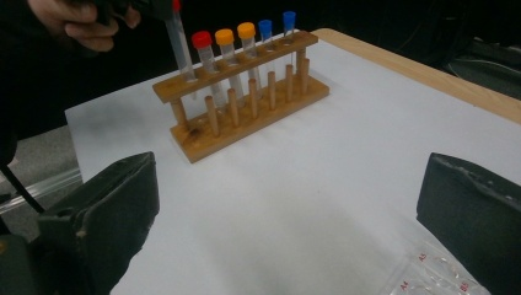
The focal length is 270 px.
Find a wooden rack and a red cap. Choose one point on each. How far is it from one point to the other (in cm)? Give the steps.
Wooden rack: pixel (205, 133), depth ≈ 35.7 cm
Red cap: pixel (202, 38), depth ≈ 29.5 cm
Gap in the image plane ≈ 10.2 cm
Depth gap = 35.7 - 29.5 = 6.2 cm
Straight-line distance = √(gap in the image plane² + depth gap²) = √(10.2² + 6.2²) = 11.9 cm
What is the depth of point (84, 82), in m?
1.15
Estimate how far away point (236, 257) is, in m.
0.25
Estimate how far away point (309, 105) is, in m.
0.41
